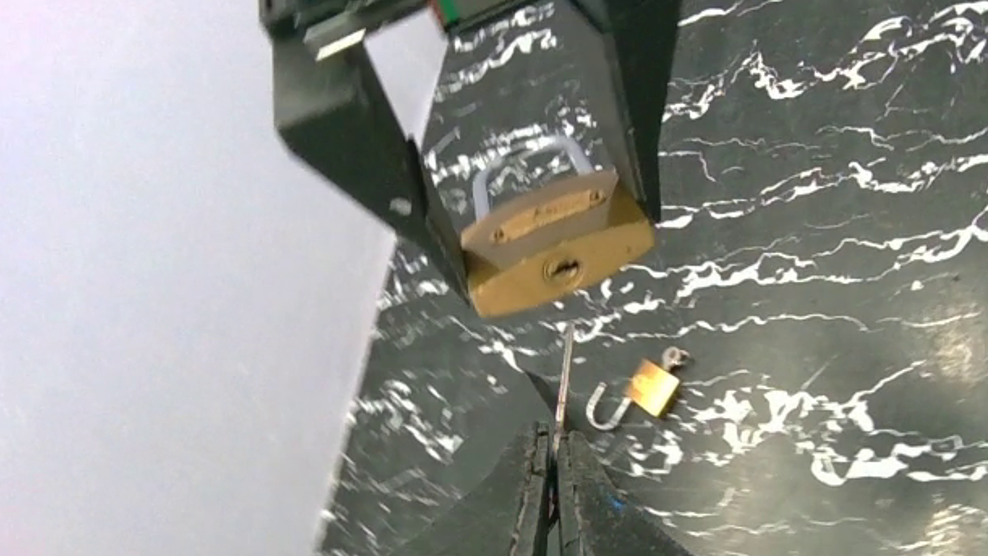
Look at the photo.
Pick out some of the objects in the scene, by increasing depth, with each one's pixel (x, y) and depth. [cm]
small open padlock: [572, 234], 20.1 cm
small open padlock: [653, 388], 50.2 cm

